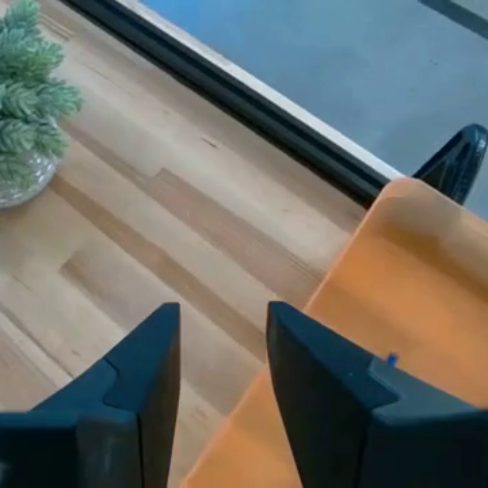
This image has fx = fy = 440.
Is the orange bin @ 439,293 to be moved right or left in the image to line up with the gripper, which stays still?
Left.

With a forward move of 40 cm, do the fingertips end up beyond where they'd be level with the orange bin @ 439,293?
Yes.

